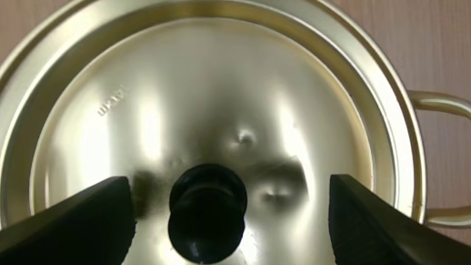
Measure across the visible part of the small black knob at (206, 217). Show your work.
Real size ≈ 3.6 cm
Edge pixels: (205, 264), (209, 164)
Apparent size = sqrt((209 - 205)^2 + (264 - 164)^2) = 100 px
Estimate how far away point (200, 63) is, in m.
0.140
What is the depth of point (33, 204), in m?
0.133
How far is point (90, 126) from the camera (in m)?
0.136
